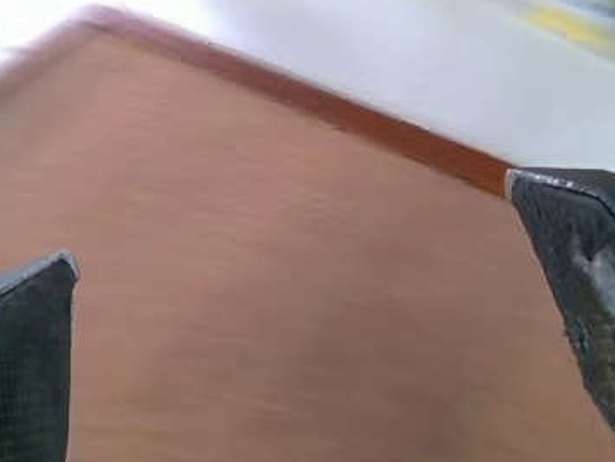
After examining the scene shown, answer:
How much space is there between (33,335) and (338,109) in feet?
0.901

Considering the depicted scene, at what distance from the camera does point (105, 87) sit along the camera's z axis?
362mm

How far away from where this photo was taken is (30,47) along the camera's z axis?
0.387m

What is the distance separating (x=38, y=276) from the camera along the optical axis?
0.090m

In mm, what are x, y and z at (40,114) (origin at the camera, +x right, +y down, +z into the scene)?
(-143, -62, 349)

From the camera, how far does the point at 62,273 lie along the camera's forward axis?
0.100 m

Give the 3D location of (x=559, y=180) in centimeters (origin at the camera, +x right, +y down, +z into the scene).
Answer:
(3.2, -0.7, 9.0)

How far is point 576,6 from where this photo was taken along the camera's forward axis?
1.200 feet

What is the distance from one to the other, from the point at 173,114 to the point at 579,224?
0.939ft

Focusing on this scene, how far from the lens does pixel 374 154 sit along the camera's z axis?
12.75 inches

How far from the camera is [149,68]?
0.370 meters

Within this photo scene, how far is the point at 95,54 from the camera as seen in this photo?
380mm

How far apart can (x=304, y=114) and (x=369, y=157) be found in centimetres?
4.4

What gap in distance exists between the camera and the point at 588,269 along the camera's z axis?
0.275ft

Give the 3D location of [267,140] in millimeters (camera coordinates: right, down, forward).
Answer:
(-20, -44, 331)
